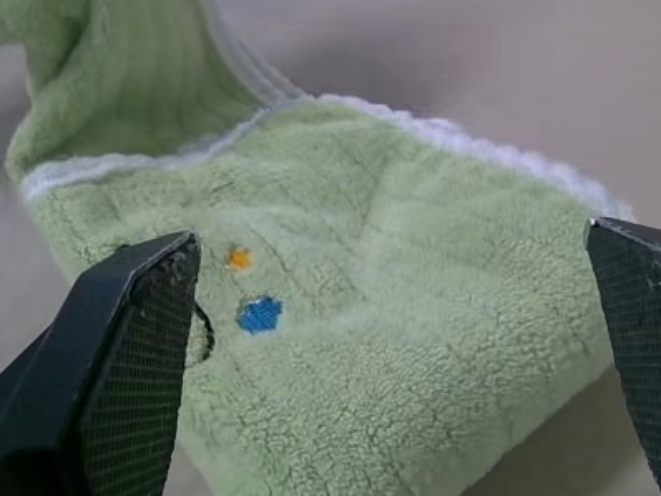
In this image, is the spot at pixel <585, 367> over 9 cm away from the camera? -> yes
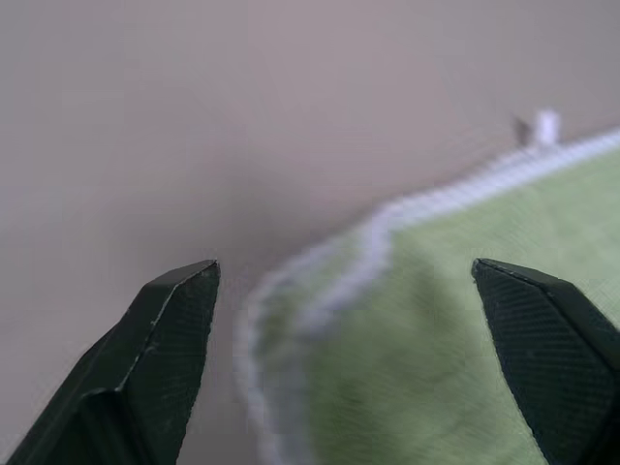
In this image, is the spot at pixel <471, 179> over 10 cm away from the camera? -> yes
